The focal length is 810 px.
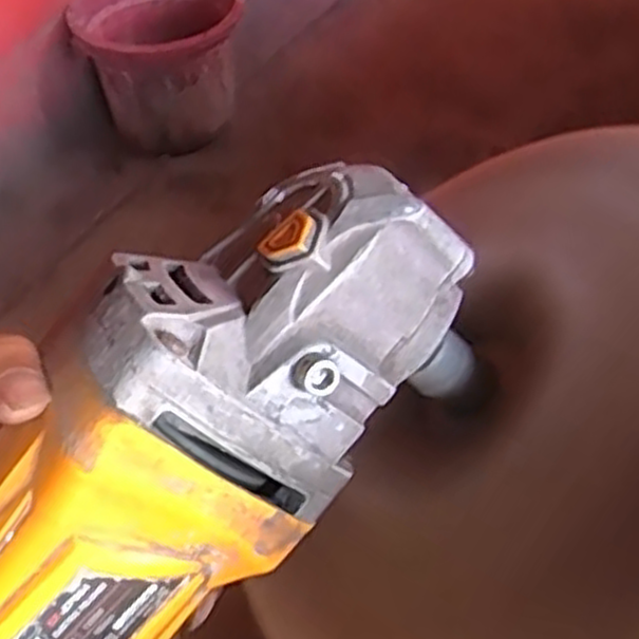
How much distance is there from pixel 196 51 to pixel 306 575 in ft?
3.36

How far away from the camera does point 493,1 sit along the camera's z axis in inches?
65.05

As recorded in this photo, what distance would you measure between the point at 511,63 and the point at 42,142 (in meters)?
0.87

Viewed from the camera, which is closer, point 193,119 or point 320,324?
point 320,324

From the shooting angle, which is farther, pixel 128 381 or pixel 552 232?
pixel 552 232

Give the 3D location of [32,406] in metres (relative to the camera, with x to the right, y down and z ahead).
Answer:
(-0.078, 0.023, 0.216)

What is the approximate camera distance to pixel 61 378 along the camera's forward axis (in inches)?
8.76

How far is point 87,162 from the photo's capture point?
4.211ft

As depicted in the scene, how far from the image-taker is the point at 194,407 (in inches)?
8.27

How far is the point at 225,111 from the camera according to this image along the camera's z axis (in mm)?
1292

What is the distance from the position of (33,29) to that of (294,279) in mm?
1151

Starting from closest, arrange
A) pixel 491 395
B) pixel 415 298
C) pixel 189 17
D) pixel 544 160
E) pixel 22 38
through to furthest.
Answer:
1. pixel 415 298
2. pixel 491 395
3. pixel 544 160
4. pixel 22 38
5. pixel 189 17

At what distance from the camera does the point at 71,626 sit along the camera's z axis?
0.22 m

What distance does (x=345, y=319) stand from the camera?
0.23m

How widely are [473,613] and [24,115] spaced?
121.5 cm

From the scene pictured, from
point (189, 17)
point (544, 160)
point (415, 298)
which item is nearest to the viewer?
point (415, 298)

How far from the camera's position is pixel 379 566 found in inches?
10.70

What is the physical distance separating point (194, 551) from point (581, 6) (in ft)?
5.39

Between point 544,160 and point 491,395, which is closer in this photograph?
point 491,395

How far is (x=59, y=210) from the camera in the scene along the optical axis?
3.944ft

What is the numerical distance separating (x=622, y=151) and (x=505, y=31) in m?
1.37

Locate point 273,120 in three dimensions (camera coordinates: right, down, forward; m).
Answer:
(-0.091, -0.389, 1.576)

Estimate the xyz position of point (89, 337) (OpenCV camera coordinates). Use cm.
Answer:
(-6.4, 0.5, 22.3)
